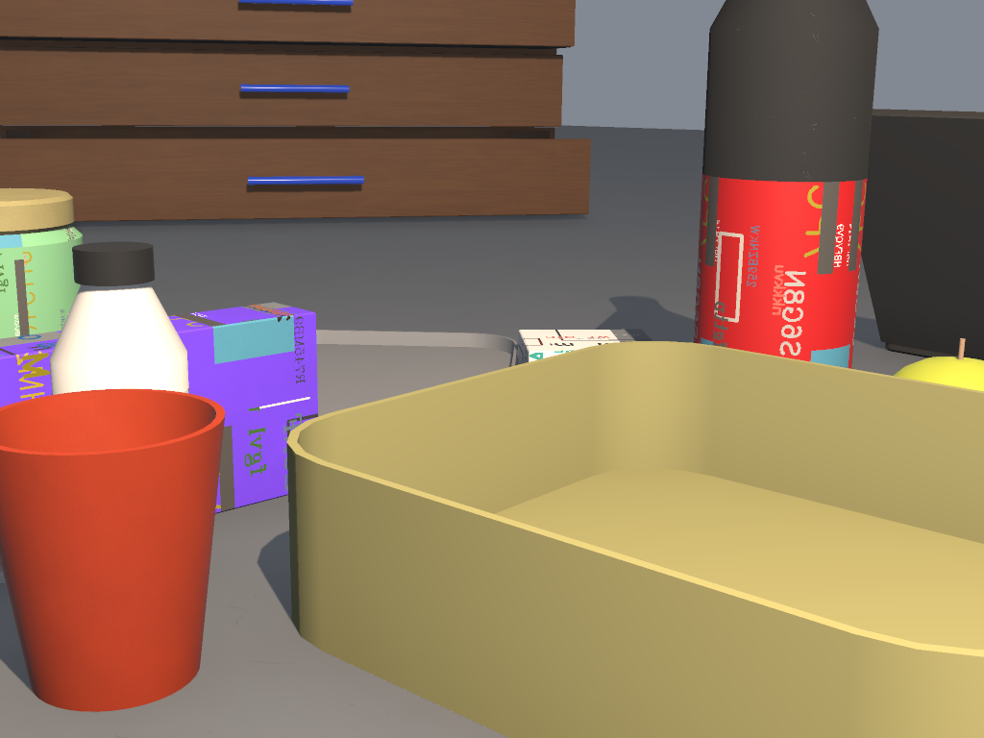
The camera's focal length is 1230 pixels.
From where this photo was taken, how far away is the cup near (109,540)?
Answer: It's 0.384 m away.
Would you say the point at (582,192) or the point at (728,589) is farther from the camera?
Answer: I'd go with the point at (582,192).
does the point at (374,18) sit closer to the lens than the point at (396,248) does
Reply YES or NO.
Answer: NO
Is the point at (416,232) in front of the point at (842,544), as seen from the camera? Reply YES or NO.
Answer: NO
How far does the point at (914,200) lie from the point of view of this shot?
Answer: That's 0.855 m.
